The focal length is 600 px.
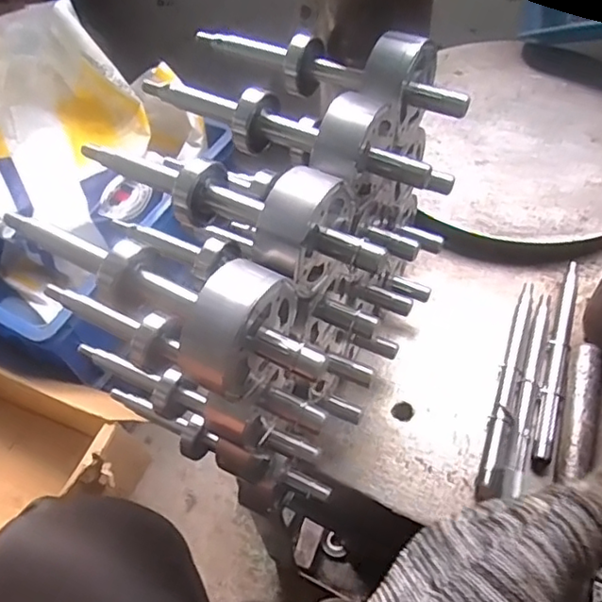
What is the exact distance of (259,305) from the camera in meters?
0.214

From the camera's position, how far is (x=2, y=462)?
0.755 m

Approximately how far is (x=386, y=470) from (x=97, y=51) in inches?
27.79

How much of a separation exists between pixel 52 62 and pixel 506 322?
0.724m

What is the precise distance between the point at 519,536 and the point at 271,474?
0.185 meters

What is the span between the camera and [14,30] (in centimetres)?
80.5

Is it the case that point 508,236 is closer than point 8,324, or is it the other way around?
point 508,236

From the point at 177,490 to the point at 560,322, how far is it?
58.7cm

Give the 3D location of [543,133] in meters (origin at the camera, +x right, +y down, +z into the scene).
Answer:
(0.212, -0.146, 0.522)

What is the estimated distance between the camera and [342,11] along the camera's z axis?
0.318 meters

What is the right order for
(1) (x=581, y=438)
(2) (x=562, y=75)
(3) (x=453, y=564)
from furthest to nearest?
(2) (x=562, y=75)
(1) (x=581, y=438)
(3) (x=453, y=564)

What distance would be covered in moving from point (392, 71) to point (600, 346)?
0.799ft

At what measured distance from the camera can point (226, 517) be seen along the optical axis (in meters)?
0.800

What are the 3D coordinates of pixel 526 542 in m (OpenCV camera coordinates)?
(0.066, 0.071, 0.175)

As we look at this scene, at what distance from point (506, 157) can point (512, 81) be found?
4.12 inches

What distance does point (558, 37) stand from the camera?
21.99 inches

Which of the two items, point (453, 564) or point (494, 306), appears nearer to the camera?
point (453, 564)

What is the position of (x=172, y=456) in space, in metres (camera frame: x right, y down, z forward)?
(-0.184, 0.222, 0.853)

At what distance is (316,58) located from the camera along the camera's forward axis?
12.65 inches

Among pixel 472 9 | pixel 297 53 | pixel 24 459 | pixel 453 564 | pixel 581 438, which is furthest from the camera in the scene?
pixel 472 9

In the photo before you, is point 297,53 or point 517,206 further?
point 517,206

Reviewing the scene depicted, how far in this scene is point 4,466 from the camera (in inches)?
29.51

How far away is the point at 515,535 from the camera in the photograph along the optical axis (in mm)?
177
